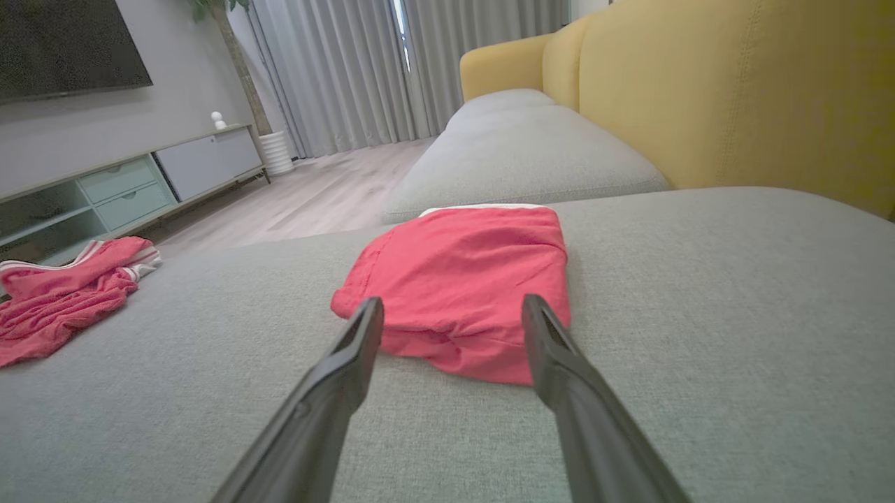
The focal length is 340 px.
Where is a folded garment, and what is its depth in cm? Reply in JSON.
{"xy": [465, 279], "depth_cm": 25.0}
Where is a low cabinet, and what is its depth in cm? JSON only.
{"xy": [140, 181], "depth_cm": 189.9}
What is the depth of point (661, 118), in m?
0.66
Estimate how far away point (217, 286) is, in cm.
38.8
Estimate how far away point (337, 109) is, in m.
3.63
